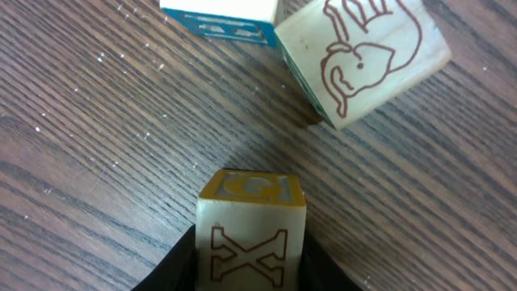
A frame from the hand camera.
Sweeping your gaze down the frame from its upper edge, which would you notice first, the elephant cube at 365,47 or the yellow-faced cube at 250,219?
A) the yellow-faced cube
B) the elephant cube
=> B
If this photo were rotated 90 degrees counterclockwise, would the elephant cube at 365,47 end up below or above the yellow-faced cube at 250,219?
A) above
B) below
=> A
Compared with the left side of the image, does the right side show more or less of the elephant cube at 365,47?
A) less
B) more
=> B
